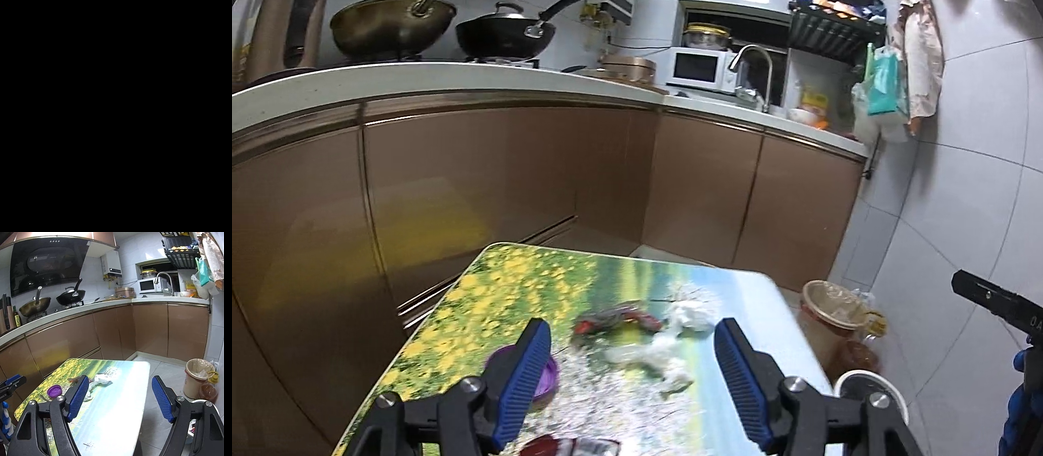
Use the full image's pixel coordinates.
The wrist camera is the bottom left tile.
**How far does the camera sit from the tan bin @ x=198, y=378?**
54.0cm.

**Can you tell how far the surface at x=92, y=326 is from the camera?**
90.0cm.

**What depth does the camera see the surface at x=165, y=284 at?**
137.8cm.

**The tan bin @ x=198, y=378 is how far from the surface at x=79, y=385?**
80.7cm.

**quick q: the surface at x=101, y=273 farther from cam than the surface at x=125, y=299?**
Yep.

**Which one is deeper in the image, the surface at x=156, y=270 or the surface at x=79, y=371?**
The surface at x=156, y=270.

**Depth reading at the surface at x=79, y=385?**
9.2cm.

